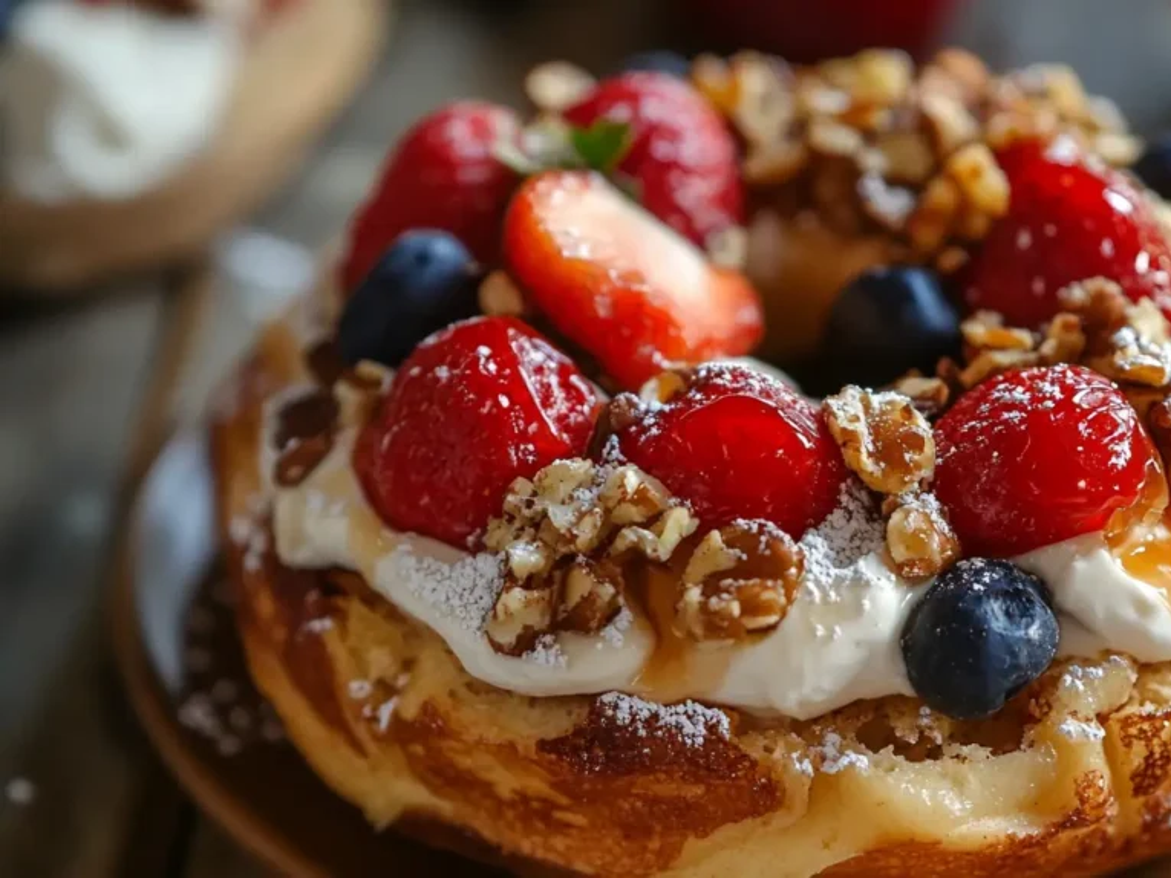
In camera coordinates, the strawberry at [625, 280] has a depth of 25.5 centimeters.
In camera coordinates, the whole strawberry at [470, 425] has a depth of 23.6 centimeters.
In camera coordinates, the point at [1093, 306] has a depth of 25.0 centimeters.
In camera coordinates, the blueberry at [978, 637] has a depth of 22.5 centimeters.
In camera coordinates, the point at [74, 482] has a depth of 33.2 centimeters.
